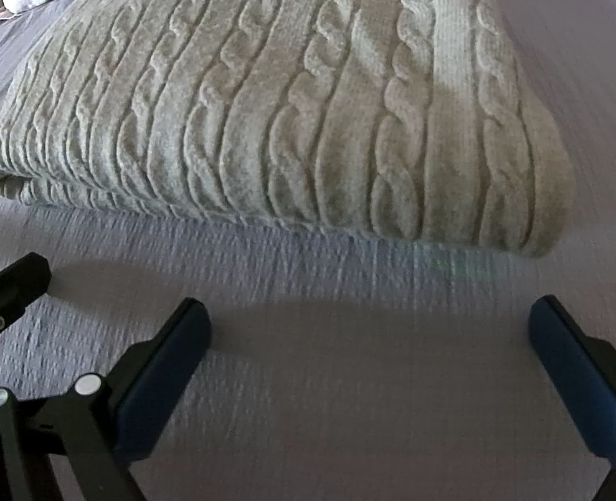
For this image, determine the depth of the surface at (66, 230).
Approximately 4.8 inches
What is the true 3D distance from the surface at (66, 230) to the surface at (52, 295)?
Approximately 1.0 inches
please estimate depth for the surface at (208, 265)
Approximately 4.3 inches
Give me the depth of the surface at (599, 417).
Approximately 2.1 inches
